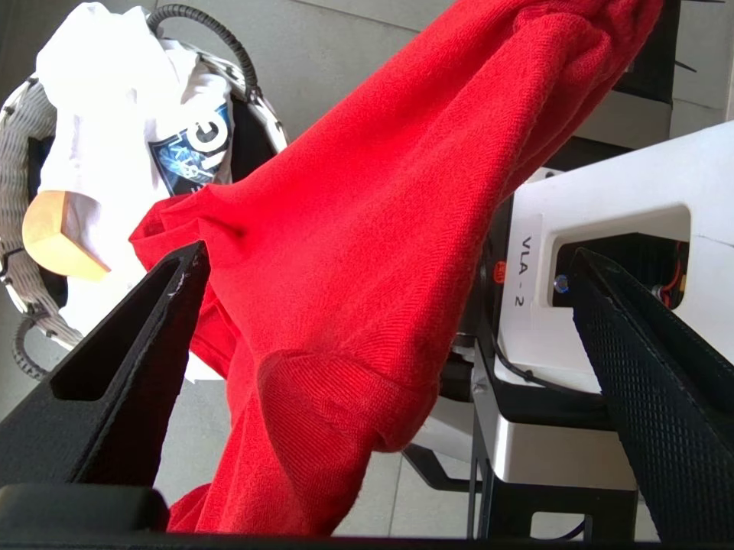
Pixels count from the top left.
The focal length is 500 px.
1. Depth estimate for the laundry basket @ (0, 198), please.
1: 28.1 cm 2: 55.3 cm 3: 14.3 cm
2
2. How far away does the surface at (660, 137) sit from the point where this was shot?
1: 48.6 cm 2: 25.5 cm
1
3. The white graphic-print shirt @ (99, 100) to the laundry basket @ (0, 198), how far?
1: 16.4 cm 2: 4.8 cm 3: 8.9 cm 4: 2.6 cm
1
4. Of the surface at (407, 30) and the white graphic-print shirt @ (99, 100), is the latter farther from the camera?
1: No 2: Yes
1
5. How far would I have to move to get from the surface at (523, 407) to the surface at (606, 177) in a straight line?
1: 20.9 cm 2: 11.3 cm
1
6. The surface at (113, 187) closer than 90 cm to the lens?
1: Yes 2: No
1
